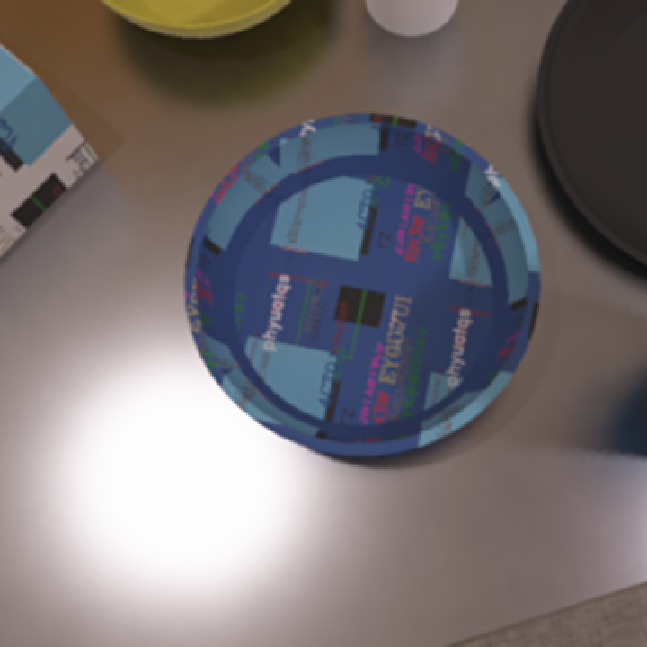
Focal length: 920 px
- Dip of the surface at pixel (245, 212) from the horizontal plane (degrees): 67
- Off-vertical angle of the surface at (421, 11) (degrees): 3
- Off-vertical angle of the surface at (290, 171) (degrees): 23
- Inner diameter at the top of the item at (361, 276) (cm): 13
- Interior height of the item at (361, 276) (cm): 3
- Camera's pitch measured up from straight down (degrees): 14
